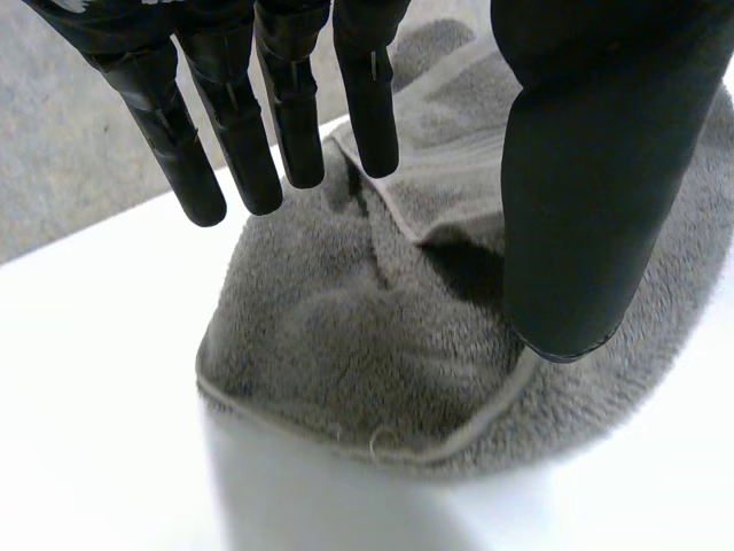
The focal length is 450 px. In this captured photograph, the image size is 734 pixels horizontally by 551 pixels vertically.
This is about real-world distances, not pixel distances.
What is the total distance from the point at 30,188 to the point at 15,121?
7.9 centimetres

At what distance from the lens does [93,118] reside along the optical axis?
55.3 centimetres

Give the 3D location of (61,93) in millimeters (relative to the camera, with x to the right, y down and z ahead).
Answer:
(-364, -221, 530)

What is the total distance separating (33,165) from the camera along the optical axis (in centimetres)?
54.3

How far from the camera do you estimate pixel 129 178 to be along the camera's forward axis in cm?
59.5

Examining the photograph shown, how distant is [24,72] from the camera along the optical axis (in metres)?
0.508

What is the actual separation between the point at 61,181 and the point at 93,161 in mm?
46

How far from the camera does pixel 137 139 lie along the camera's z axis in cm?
58.2

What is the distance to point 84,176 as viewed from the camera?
57.0 cm

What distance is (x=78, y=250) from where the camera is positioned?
0.509 metres

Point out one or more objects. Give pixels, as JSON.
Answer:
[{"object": "cloth", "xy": [367, 344]}]

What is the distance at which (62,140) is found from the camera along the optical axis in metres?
0.547

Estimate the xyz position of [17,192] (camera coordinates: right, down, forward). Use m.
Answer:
(-0.428, -0.106, 0.545)

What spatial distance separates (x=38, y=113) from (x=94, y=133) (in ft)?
0.192

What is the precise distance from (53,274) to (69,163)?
170mm
